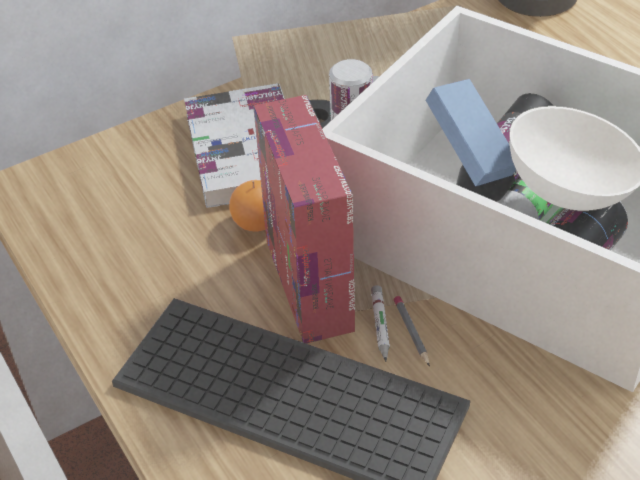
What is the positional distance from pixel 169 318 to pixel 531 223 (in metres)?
0.41

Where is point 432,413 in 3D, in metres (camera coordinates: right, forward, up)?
(0.115, 1.095, -0.177)

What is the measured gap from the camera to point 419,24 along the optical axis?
1618 mm

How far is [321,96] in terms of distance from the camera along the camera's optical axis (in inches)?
59.11

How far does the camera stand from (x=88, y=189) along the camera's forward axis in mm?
1381

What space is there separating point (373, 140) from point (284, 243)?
0.655 ft

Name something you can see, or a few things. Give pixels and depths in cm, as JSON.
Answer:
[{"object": "box", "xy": [307, 217], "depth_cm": 105.2}, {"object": "pencil", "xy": [411, 329], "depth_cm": 118.5}]

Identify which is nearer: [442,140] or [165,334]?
[165,334]

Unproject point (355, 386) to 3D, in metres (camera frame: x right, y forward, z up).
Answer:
(0.037, 1.123, -0.154)

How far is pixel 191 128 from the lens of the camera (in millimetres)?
1417

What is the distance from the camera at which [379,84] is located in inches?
48.66

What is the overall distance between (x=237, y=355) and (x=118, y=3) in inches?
25.58

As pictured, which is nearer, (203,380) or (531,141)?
(203,380)

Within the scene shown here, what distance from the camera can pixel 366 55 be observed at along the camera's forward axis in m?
1.57

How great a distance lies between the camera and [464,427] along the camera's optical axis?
3.615 ft

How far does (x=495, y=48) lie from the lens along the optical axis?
133.5 centimetres

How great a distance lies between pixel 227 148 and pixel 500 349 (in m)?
0.45
